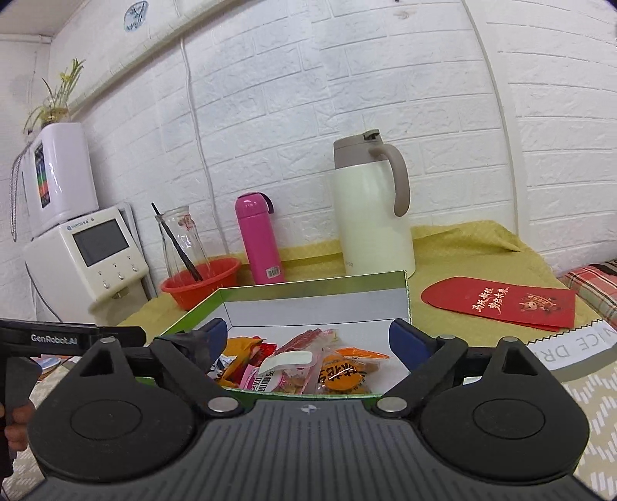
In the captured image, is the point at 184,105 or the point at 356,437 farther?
the point at 184,105

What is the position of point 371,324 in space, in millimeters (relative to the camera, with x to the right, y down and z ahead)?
(82, 98, 368)

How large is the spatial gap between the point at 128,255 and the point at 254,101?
1.736 feet

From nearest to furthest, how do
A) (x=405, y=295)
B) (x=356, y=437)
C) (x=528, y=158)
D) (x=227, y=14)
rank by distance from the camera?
(x=356, y=437), (x=405, y=295), (x=528, y=158), (x=227, y=14)

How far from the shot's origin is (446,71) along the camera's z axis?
454mm

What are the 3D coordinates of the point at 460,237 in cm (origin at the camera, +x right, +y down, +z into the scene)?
(30.1, -2.5, 51.9)

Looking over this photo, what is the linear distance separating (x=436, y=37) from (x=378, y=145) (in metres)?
0.319

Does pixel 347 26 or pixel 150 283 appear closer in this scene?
pixel 347 26

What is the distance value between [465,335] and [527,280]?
17.6cm

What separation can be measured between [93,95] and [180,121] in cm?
40.3

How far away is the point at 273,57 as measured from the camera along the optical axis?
0.525m

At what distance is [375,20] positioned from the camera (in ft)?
1.480

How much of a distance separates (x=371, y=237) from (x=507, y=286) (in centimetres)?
23.6

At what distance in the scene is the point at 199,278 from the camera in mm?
579

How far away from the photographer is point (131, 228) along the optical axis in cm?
72.9

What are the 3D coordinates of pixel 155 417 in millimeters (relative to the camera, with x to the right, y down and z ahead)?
(-32, 35, 46)

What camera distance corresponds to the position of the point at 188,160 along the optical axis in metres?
0.643

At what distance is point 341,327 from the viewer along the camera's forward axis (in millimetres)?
379

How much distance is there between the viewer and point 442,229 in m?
0.535

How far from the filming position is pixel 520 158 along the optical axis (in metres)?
0.457

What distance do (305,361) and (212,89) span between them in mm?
624

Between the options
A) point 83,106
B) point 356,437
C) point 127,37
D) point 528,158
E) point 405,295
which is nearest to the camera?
point 356,437

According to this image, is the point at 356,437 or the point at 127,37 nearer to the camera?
the point at 356,437
